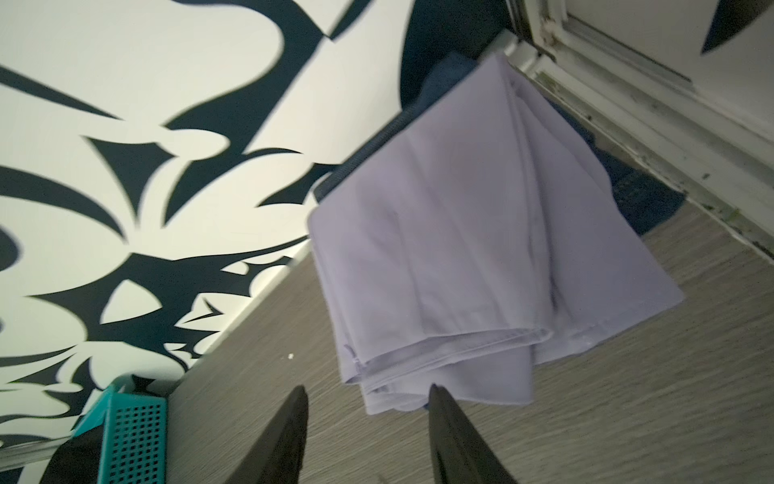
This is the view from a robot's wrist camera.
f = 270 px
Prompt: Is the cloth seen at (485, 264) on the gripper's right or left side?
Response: Right

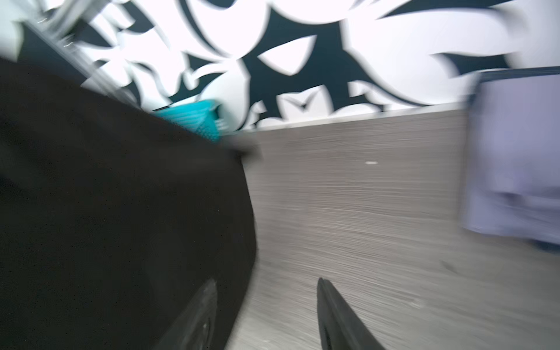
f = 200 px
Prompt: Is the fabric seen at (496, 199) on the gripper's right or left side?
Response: Right

